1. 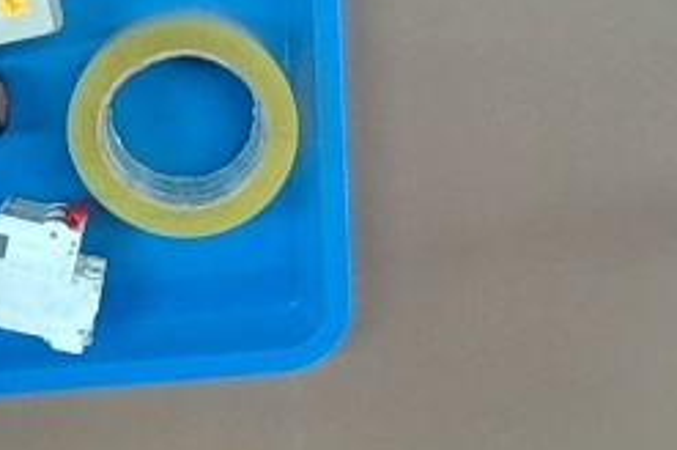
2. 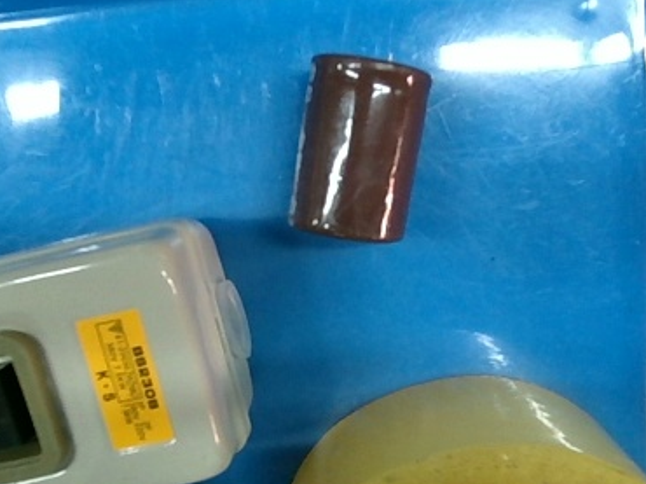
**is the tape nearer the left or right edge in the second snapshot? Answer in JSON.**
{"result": "right"}

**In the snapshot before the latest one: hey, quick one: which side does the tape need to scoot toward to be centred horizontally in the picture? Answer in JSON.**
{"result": "right"}

